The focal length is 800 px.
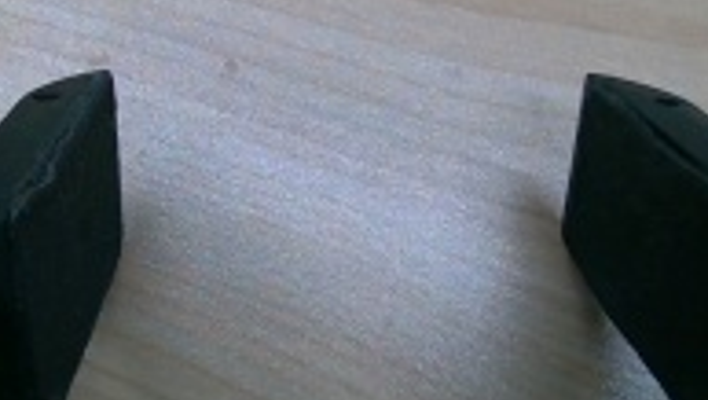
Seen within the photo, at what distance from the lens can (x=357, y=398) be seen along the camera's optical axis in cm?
9.9

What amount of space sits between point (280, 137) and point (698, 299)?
0.190 ft

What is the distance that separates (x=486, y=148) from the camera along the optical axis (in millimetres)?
114

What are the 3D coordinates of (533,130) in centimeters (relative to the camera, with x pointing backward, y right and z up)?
(-11.5, 2.5, 1.0)

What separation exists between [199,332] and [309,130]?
3.2 cm

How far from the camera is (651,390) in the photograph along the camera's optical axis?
10.3cm

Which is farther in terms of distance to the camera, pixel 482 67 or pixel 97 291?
pixel 482 67

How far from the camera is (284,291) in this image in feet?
0.339

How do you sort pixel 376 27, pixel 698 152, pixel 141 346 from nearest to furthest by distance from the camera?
pixel 698 152 < pixel 141 346 < pixel 376 27

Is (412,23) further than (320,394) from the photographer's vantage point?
Yes

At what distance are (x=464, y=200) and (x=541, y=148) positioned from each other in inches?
0.55

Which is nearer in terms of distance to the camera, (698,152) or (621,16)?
(698,152)

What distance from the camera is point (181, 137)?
0.110 m

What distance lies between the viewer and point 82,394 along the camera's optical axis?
0.096 meters

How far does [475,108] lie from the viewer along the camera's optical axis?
0.116 m

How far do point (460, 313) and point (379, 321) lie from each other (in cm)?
1.0

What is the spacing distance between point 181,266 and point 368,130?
0.032 m

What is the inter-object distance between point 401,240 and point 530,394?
0.024 meters

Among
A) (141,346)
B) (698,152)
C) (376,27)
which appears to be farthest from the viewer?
(376,27)

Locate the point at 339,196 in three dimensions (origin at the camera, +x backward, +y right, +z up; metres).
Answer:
(-0.109, -0.002, 0.001)

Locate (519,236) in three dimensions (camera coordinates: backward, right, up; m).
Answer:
(-0.109, 0.022, -0.005)

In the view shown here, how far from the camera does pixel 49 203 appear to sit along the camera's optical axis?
0.226 feet

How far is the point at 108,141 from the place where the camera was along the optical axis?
8.6 centimetres
